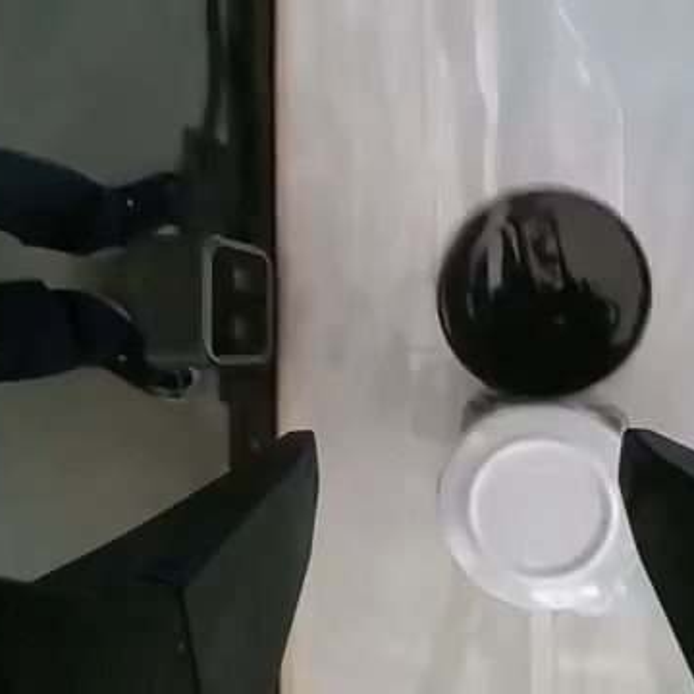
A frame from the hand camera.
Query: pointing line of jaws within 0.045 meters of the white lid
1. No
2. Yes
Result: 2.
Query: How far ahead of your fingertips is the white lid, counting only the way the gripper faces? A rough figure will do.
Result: 0.02 meters
